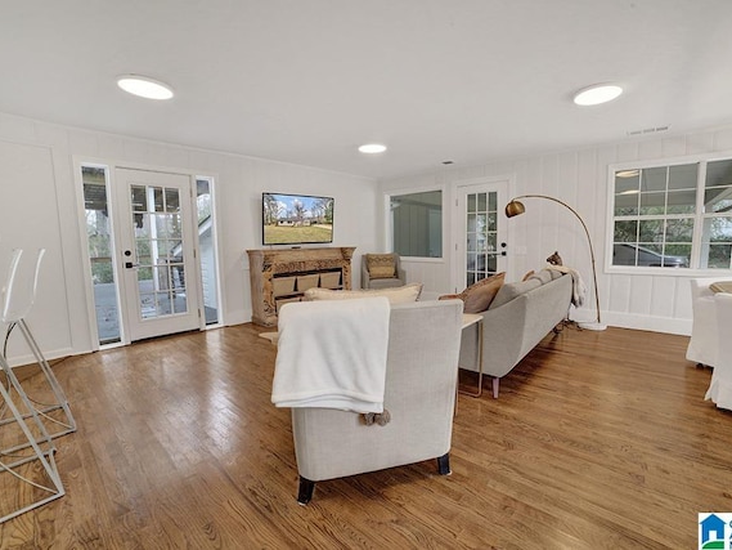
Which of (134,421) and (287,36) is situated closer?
(287,36)

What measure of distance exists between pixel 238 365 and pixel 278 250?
1.89 metres

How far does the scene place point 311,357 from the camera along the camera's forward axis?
131 centimetres

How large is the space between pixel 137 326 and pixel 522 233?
5065 millimetres

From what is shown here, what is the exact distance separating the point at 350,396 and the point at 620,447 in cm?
158

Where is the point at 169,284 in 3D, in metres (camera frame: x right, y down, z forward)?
(-2.35, 0.11, 4.24)

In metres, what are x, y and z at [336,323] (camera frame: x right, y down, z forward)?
(-0.11, 0.18, 1.30)

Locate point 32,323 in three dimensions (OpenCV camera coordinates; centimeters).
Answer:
(-311, 46, 339)

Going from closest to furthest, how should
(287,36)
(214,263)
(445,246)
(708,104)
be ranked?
(287,36), (708,104), (214,263), (445,246)

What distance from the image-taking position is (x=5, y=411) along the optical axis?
2518 mm

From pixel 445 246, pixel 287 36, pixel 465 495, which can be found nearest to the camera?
pixel 465 495

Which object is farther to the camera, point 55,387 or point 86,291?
point 86,291

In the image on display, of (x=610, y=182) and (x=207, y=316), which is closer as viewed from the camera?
(x=610, y=182)

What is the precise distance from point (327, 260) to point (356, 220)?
1.26m

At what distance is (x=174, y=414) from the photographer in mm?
2372

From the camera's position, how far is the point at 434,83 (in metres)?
2.44

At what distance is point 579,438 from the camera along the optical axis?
1.89 m

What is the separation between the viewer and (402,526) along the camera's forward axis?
1.38 metres

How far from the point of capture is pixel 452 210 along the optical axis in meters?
5.55

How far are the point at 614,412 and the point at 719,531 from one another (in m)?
0.92

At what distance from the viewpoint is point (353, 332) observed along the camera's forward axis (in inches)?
51.8

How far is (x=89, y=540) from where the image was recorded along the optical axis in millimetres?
1390

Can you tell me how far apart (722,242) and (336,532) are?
15.7 feet
